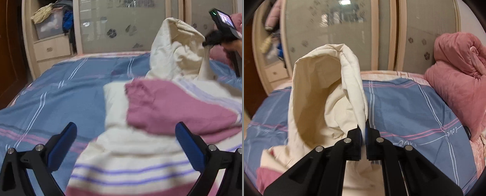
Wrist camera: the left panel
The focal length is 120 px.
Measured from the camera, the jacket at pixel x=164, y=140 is 179 millimeters away.
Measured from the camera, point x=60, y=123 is 262 millimeters away.
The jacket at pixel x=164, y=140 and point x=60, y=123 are 236 millimeters apart.
